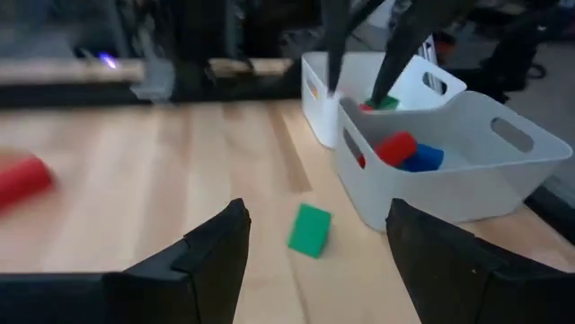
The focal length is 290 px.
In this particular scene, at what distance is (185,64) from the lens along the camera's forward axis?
1.397 feet

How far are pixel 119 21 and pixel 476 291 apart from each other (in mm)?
1929

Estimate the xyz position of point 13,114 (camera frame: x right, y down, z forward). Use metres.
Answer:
(-0.384, -0.069, 0.400)

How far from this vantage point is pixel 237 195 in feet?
1.01

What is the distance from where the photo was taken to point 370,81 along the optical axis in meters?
0.48

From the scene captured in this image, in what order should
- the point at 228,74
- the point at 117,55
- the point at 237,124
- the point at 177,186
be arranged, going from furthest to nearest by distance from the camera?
the point at 117,55 > the point at 228,74 > the point at 237,124 > the point at 177,186

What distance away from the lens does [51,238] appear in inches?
9.89

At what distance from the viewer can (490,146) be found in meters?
0.34

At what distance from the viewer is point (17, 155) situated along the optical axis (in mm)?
335

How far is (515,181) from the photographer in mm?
263

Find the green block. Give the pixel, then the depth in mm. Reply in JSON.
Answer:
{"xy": [309, 229], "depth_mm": 256}

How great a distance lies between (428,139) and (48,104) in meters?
0.53

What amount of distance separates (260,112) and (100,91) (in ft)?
0.80

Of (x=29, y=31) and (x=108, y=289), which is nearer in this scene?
(x=108, y=289)

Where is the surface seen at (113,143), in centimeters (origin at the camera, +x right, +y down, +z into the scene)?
(-22.3, -2.7, 36.5)

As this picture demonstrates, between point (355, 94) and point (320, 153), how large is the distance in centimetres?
16.1

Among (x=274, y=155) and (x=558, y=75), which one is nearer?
(x=274, y=155)

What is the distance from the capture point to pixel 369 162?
245 mm
